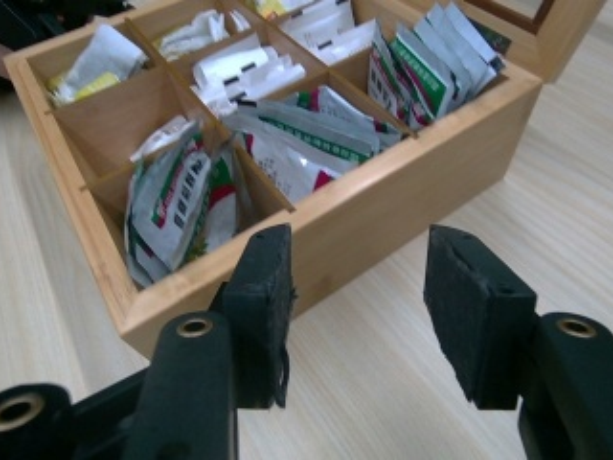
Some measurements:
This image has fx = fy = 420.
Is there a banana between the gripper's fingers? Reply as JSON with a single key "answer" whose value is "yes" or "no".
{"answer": "no"}
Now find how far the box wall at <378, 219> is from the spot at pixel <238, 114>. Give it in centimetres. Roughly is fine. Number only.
9
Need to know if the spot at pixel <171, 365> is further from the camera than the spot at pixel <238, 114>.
No.
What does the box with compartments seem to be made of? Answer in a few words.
Light-coloured wood
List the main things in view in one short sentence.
A divided box holding small packets sits on a pale wood-grain surface, with two black gripper fingers in front of it.
